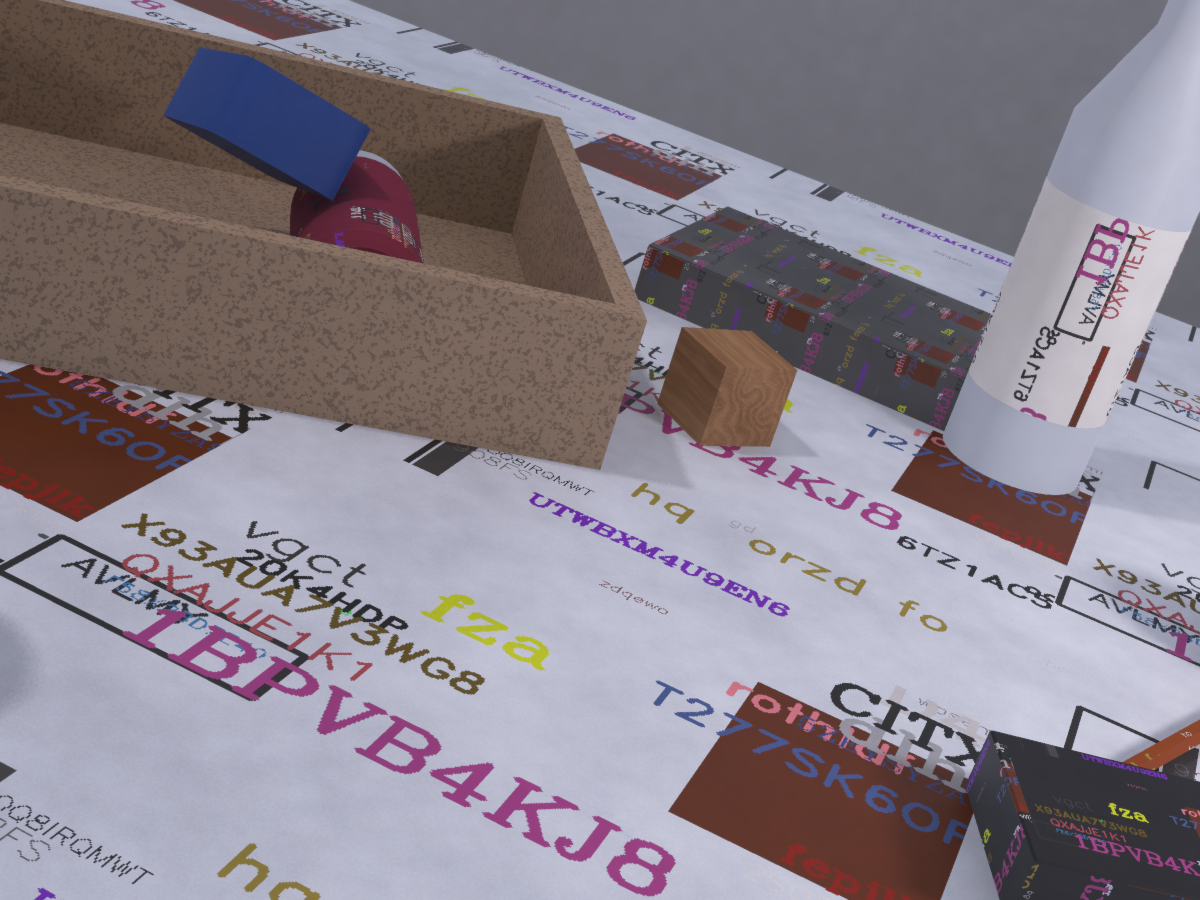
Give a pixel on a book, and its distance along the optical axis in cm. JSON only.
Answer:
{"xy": [818, 310], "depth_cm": 98.2}

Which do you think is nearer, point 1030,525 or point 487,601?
point 487,601

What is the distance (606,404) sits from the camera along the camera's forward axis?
0.784 meters

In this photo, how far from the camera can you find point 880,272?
108.1 cm

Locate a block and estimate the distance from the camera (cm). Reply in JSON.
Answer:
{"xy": [726, 387], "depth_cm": 84.3}

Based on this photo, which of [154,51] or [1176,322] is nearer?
[154,51]

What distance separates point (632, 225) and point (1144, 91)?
1.241 feet

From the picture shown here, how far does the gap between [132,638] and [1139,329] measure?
541 mm

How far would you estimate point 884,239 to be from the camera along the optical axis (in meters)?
1.275

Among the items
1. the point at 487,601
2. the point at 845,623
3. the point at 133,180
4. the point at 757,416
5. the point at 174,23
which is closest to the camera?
the point at 487,601

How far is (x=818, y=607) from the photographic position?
0.739 metres

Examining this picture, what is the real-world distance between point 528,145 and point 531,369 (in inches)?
11.39

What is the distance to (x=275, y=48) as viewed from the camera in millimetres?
1276

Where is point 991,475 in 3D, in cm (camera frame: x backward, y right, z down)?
(-92.1, 20.4, 1.3)

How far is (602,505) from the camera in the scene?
767mm

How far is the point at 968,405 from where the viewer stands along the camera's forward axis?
0.929 meters

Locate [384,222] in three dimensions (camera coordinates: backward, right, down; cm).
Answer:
(-81.3, -9.9, -10.5)

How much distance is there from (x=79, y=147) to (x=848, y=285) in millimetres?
444

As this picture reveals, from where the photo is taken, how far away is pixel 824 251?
1.088 metres
